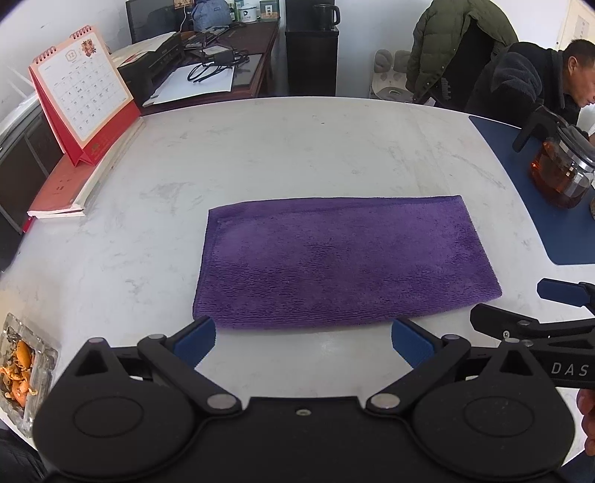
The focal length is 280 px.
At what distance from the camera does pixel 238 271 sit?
0.298 metres

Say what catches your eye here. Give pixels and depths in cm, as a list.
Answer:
- purple terry-cloth towel (334,259): 30.3 cm
- white marbled tabletop (297,148): 42.0 cm

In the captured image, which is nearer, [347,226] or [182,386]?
[182,386]

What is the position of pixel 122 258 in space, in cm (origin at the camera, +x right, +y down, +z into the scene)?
(-24.4, 0.6, 31.8)

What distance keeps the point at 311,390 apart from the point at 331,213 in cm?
20.6

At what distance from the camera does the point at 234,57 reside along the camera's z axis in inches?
28.25

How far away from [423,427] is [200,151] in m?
0.480

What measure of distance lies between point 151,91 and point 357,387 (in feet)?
2.807

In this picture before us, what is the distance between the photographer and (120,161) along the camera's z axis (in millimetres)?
436

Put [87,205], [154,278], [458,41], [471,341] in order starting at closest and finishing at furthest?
1. [471,341]
2. [154,278]
3. [87,205]
4. [458,41]

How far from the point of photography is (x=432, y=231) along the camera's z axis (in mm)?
319

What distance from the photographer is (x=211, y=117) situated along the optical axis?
19.28 inches

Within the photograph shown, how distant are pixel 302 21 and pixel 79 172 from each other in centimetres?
162.9

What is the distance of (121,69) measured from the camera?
0.503 m

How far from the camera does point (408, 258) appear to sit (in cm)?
30.0

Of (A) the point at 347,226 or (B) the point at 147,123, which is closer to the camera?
(A) the point at 347,226

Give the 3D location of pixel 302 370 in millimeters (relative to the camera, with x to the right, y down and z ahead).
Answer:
(-1, 111, 246)

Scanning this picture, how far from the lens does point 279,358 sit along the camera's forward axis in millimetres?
252
